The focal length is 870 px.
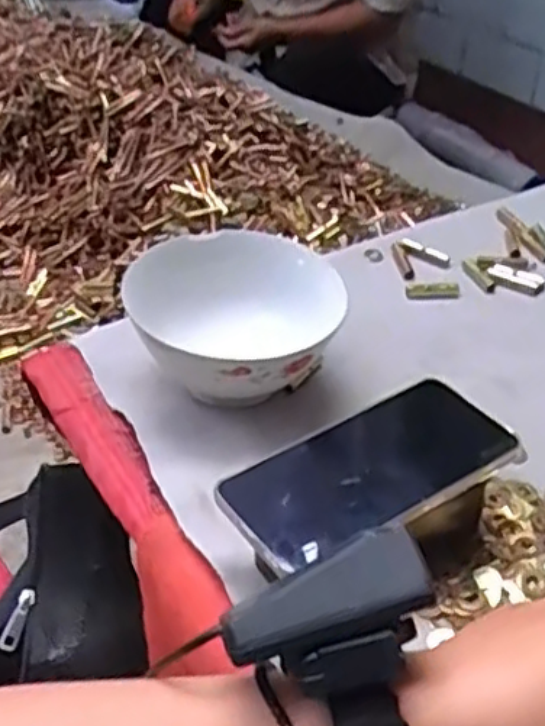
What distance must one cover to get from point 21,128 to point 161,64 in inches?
8.71

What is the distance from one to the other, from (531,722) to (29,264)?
3.170 ft

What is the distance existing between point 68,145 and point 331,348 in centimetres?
66.1

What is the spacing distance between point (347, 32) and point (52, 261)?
3.652ft

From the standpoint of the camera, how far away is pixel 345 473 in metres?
0.47

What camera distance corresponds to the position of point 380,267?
0.74 meters

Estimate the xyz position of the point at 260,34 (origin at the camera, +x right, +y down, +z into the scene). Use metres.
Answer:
(-0.027, -0.707, 1.913)

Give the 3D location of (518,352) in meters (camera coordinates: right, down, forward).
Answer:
(0.184, -0.007, 0.654)

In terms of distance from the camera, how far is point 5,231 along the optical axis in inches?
45.60

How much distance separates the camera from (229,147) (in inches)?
43.28

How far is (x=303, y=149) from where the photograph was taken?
1.27 m

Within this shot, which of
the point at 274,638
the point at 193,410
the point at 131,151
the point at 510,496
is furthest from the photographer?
the point at 131,151

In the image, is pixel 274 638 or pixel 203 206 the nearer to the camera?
pixel 274 638

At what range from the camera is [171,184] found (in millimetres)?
1024

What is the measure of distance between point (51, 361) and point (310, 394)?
18.7cm

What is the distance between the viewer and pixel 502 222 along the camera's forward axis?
2.634 feet

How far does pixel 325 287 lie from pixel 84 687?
352 mm

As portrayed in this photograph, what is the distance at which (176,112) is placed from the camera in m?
1.15

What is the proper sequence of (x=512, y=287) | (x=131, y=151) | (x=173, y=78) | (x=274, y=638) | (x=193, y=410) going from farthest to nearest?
(x=173, y=78), (x=131, y=151), (x=512, y=287), (x=193, y=410), (x=274, y=638)

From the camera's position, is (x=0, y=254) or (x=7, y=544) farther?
(x=0, y=254)

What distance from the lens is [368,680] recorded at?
0.27 metres

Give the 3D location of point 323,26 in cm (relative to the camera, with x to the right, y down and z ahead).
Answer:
(11.0, -71.9, 190.9)

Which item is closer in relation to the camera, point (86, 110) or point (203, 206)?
point (203, 206)
